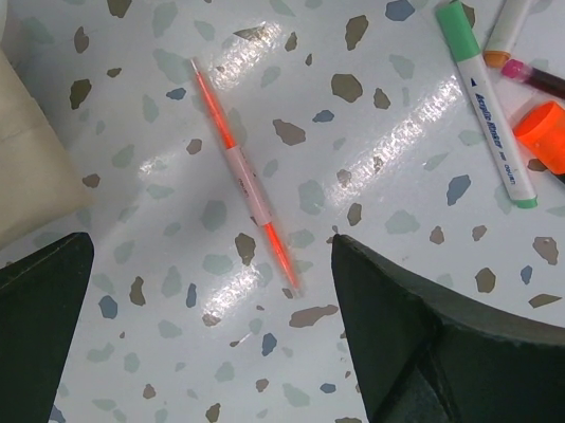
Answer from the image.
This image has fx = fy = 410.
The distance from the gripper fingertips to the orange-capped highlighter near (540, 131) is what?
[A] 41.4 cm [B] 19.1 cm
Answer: [B]
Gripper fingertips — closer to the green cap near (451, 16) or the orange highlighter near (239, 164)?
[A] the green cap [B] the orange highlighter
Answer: [B]
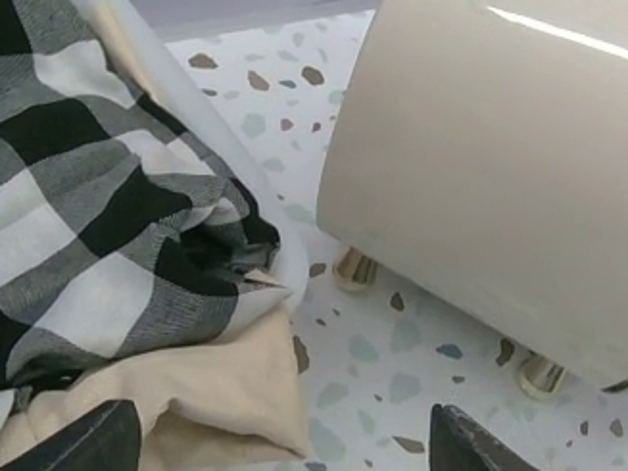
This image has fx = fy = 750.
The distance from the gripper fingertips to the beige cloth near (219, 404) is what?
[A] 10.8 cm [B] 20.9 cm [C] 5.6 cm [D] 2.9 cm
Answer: [A]
